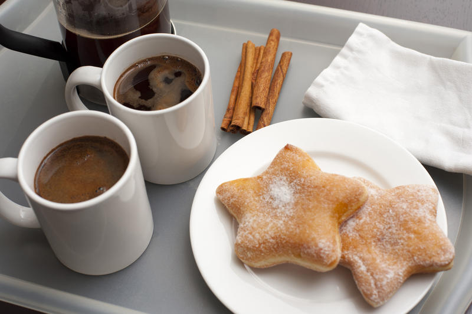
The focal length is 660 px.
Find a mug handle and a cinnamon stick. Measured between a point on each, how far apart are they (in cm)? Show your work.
Mug handle: at (81, 79), depth ≈ 50.3 cm
Cinnamon stick: at (244, 90), depth ≈ 60.4 cm
Difference in the image plane ≈ 12.5 cm
Depth difference = 60.4 - 50.3 = 10.1 cm
Straight-line distance = sqrt(difference in the image plane^2 + depth difference^2) = sqrt(12.5^2 + 10.1^2) = 16.1 cm
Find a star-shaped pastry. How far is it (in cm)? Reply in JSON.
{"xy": [291, 212], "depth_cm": 47.7}
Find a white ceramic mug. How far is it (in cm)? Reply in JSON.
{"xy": [163, 128], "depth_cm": 49.1}
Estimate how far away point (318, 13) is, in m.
0.657
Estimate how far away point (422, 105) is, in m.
0.586
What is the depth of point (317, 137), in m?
0.550
